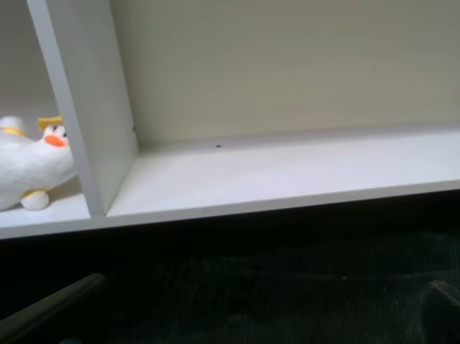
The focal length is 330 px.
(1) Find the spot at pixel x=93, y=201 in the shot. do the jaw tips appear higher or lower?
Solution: lower
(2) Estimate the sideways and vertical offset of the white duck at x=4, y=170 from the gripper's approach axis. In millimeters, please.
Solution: 234 mm left; 51 mm down
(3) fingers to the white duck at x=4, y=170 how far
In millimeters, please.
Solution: 298 mm
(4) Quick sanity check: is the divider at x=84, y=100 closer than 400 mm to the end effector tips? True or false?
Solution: true
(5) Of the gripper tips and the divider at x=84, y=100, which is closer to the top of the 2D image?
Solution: the divider at x=84, y=100
